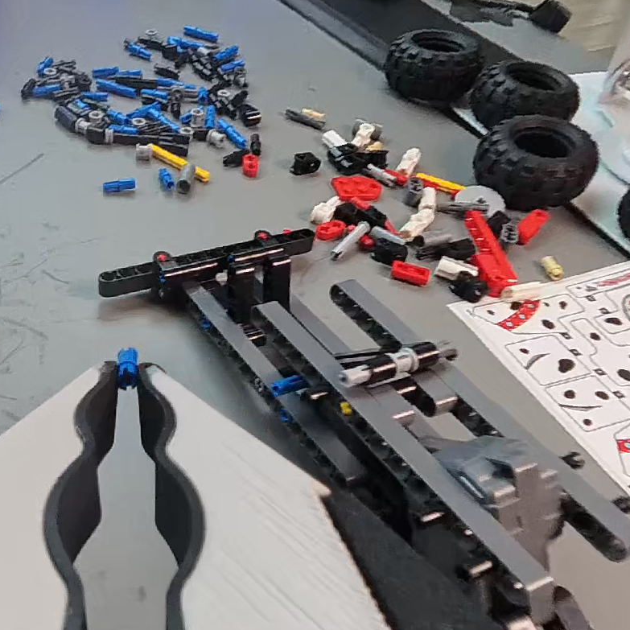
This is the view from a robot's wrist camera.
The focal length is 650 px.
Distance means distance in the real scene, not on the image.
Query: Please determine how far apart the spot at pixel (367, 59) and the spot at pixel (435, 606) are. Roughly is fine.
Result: Approximately 466 mm
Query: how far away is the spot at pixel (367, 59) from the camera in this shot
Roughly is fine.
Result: Approximately 502 mm
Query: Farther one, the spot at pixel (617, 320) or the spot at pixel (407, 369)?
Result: The spot at pixel (617, 320)
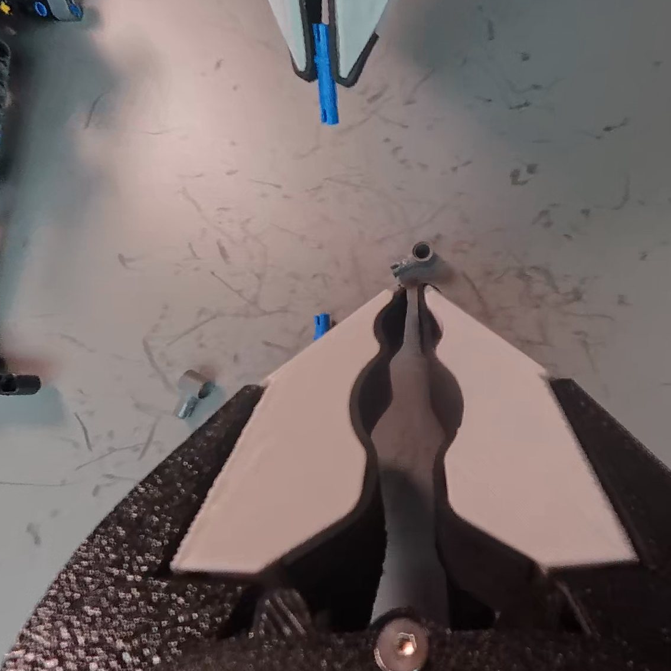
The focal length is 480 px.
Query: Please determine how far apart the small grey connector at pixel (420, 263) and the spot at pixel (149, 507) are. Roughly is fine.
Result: Approximately 110 mm
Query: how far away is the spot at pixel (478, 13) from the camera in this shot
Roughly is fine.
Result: Approximately 173 mm
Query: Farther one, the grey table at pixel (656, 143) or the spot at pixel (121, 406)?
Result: The spot at pixel (121, 406)
